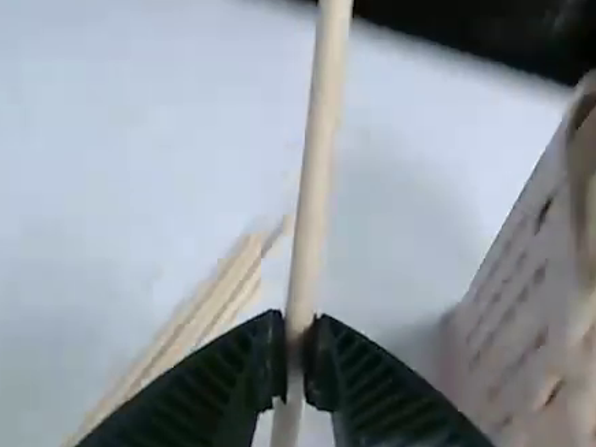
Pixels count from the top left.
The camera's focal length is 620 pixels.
Q1. Tell me the distance from the camera to pixel <570, 163>. Use meters. Answer in JSON.
A1. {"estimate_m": 0.190}

Q2. How far from pixel <99, 62> is pixel <170, 362> (meters)? Answer in JSON.
A2. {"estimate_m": 0.225}

Q3. Could you work out the distance between pixel <570, 163> and pixel <119, 145> (meters)? Answer in JSON.
A3. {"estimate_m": 0.284}

Q4. Estimate the real-world distance between pixel <73, 49> and pixel <145, 30>. Use meters. Answer in JSON.
A4. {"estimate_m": 0.052}

Q5. How far away from the viewer does pixel <119, 145> sit (meters)? Answer in JSON.
A5. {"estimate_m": 0.393}

Q6. what depth is pixel <99, 62> at
Use meters. Answer in JSON.
A6. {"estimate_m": 0.430}

Q7. Please tell me the depth of pixel <73, 49> as seen from the camera. Use meters. Answer in JSON.
A7. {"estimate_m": 0.436}

